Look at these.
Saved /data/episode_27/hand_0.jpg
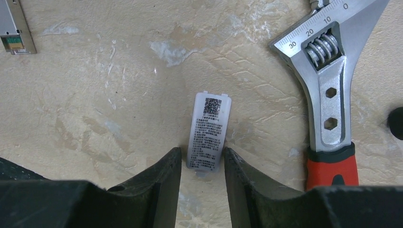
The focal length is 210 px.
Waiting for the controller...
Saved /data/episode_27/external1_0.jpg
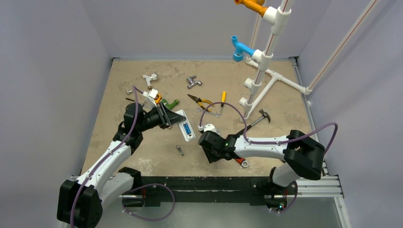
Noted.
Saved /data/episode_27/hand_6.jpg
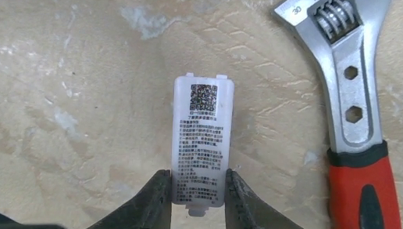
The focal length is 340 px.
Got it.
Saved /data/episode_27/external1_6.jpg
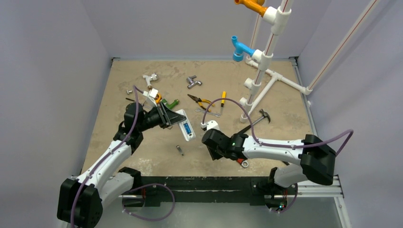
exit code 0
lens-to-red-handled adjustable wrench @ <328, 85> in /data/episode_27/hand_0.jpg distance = 122 mm
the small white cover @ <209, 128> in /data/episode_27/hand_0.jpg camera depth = 144 mm
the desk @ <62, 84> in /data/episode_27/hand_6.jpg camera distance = 177 mm
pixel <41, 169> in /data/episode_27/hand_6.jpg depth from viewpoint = 191 mm
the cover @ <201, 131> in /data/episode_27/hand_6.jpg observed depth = 139 mm
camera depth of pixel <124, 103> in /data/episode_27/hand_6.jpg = 179 mm
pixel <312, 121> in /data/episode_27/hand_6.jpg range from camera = 176 mm
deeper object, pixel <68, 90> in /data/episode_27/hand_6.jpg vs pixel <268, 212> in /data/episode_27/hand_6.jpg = pixel <68, 90> in /data/episode_27/hand_6.jpg
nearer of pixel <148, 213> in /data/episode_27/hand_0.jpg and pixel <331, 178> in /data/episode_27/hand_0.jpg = pixel <148, 213> in /data/episode_27/hand_0.jpg
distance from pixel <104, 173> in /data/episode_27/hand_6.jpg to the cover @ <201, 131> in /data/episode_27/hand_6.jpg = 78 mm
